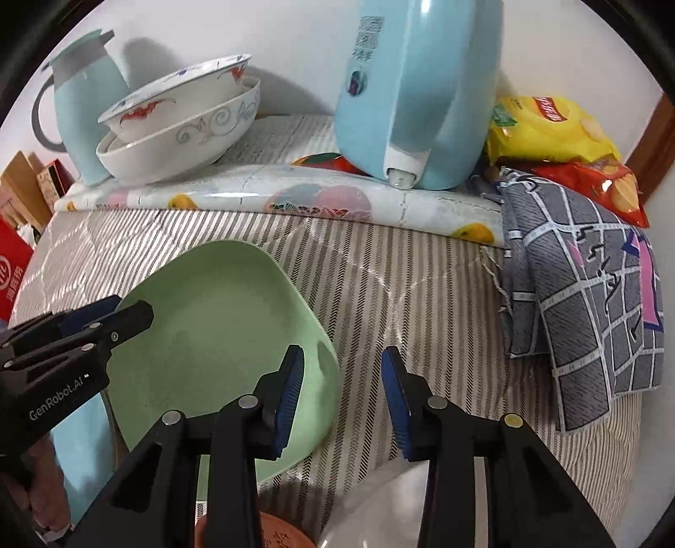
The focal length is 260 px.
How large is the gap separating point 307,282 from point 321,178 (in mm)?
81

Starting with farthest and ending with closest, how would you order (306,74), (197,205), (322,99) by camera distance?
(322,99)
(306,74)
(197,205)

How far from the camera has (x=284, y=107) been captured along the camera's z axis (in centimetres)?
29.0

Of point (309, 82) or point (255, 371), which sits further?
point (309, 82)

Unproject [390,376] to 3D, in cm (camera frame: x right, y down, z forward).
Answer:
(1.9, 3.6, 9.9)

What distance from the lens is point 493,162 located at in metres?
0.210

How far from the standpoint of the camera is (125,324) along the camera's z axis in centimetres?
10.8

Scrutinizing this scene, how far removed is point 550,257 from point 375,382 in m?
0.136

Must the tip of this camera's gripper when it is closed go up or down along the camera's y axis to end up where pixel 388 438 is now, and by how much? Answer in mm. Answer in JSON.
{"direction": "down", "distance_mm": 52}

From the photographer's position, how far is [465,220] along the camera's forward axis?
0.578ft

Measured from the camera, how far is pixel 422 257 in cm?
18.8

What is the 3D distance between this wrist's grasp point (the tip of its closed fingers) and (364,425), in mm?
46

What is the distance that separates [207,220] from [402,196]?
0.529 ft

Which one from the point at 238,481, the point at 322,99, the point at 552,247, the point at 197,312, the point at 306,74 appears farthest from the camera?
the point at 322,99

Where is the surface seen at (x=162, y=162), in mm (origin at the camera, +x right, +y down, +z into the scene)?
(-156, -108, 166)

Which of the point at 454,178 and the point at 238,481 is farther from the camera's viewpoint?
the point at 454,178

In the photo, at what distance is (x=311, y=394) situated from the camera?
0.430 feet

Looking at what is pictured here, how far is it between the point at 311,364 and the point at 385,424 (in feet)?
0.189

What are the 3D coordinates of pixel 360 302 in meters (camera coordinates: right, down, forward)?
(0.012, 0.010, 0.171)

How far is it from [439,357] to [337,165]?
191mm

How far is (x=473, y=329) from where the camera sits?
6.48 inches

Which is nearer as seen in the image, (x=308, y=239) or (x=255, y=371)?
(x=255, y=371)

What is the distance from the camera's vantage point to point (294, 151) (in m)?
0.244

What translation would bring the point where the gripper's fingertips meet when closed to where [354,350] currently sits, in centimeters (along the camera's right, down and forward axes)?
(0.6, 0.2, 2.8)

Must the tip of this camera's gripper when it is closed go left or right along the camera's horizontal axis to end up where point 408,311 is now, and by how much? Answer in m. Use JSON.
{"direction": "right", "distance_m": 0.043}

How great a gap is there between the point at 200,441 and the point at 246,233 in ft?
0.534

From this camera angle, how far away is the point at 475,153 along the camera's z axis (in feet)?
0.615
